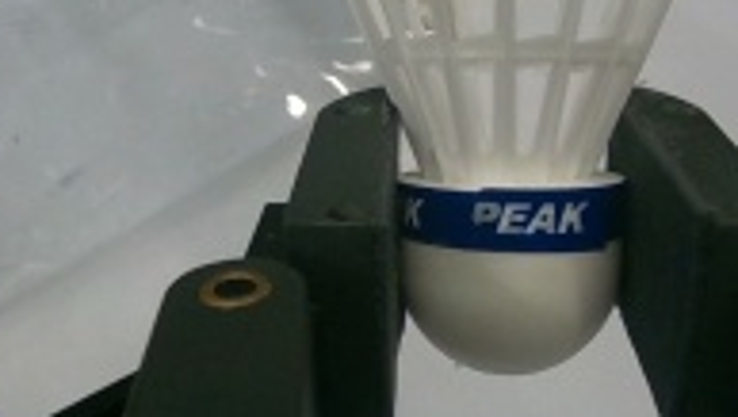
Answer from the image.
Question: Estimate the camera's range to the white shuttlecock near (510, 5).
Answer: 3.3 inches.

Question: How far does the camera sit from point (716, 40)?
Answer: 12.0 inches.

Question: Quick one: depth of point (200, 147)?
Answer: 12.9 inches.

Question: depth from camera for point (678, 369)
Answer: 3.2 inches.

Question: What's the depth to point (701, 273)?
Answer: 3.0 inches.

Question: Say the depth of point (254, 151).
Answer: 12.7 inches.

